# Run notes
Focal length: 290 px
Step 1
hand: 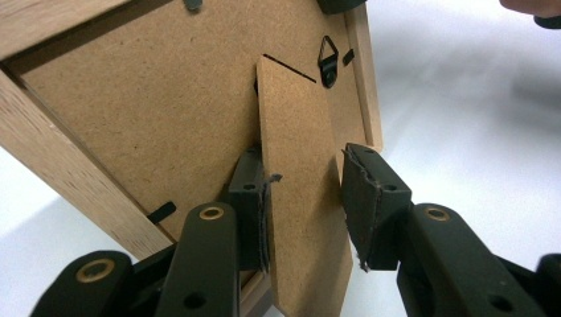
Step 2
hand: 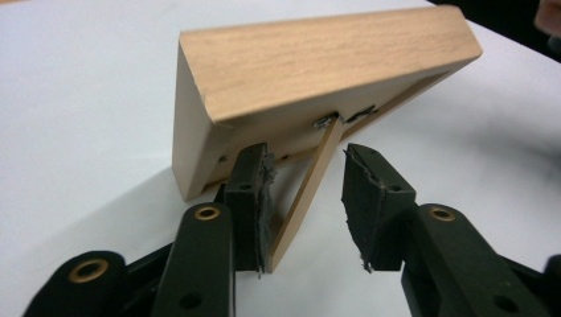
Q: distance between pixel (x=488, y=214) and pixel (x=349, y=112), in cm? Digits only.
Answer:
15.8
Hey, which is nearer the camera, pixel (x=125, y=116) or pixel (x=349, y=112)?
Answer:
pixel (x=349, y=112)
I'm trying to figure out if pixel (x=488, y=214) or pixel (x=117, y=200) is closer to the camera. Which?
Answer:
pixel (x=117, y=200)
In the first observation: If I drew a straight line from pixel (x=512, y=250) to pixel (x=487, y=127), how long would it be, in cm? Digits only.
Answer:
8.3
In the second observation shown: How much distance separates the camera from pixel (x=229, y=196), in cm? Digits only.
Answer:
7.6
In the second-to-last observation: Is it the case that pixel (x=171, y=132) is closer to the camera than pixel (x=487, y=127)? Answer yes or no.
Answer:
yes
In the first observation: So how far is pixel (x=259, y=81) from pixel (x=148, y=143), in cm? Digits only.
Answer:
3.8
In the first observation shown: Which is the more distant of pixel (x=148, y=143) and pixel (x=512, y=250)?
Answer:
pixel (x=512, y=250)
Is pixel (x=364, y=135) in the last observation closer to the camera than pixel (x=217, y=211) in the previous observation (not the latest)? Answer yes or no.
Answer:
no
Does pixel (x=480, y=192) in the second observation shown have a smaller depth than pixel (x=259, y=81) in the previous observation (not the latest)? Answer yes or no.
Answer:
no
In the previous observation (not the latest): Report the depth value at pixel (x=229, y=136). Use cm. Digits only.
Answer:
9.4
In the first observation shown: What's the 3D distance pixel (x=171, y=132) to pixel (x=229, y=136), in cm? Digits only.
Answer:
1.9
